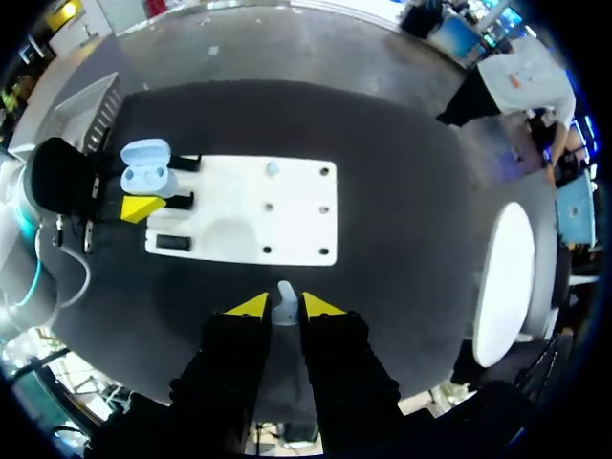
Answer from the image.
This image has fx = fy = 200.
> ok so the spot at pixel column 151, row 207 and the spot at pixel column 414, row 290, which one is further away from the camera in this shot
the spot at pixel column 414, row 290
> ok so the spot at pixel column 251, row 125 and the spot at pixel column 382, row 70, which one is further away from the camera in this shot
the spot at pixel column 382, row 70
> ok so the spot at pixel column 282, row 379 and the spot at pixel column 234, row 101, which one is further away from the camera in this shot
the spot at pixel column 234, row 101
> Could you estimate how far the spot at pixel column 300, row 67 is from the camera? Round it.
118 cm
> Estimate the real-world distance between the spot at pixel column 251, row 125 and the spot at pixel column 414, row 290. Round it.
40 cm
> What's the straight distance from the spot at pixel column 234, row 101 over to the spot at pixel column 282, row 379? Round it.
49 cm
